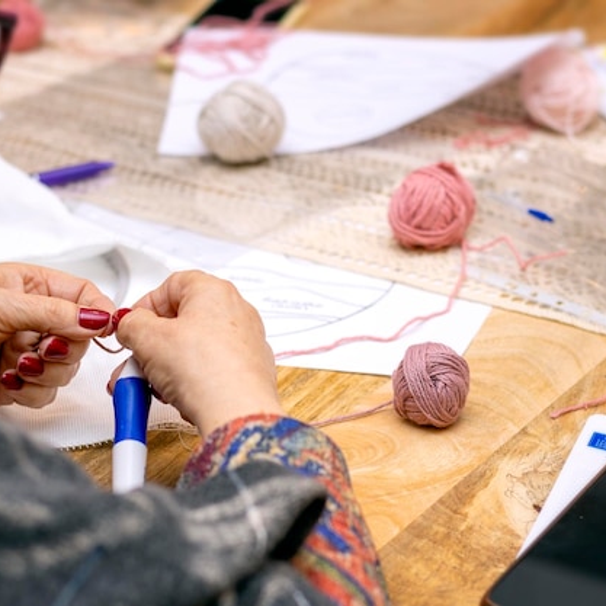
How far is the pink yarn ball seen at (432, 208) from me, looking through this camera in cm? 113.4
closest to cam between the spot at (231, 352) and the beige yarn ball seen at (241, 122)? spot at (231, 352)
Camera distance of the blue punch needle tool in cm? 93.0
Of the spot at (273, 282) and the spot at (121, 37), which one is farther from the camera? spot at (121, 37)
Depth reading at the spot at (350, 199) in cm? 122.4
